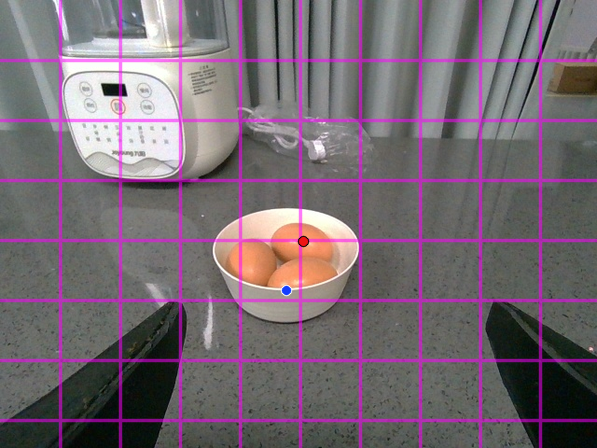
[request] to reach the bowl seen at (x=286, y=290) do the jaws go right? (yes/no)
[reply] No
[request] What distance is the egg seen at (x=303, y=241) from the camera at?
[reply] Roughly 12.7 inches
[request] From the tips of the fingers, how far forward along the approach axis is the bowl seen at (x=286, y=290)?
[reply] Roughly 4.9 inches
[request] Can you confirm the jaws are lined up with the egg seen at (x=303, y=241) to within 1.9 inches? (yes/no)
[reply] No
